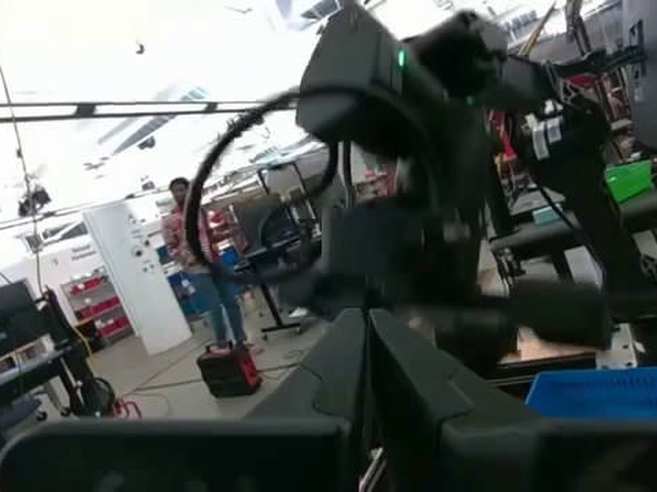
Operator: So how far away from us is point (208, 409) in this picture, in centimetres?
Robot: About 333.5 cm.
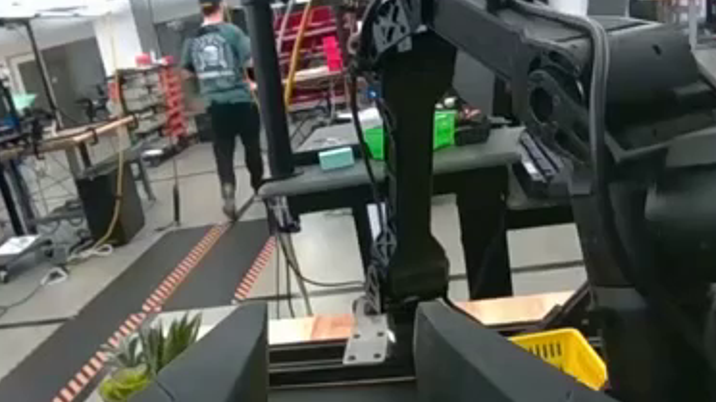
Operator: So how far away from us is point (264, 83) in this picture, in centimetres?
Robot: About 111.1 cm.
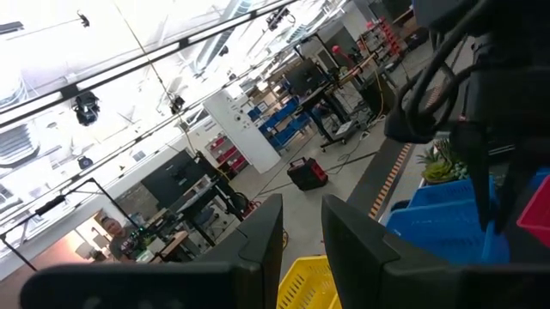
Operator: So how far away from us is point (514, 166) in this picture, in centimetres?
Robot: About 22.0 cm.
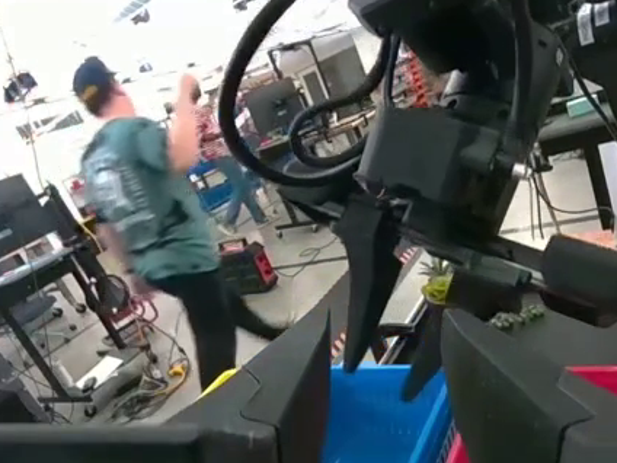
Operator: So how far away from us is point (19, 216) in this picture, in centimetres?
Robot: About 301.3 cm.
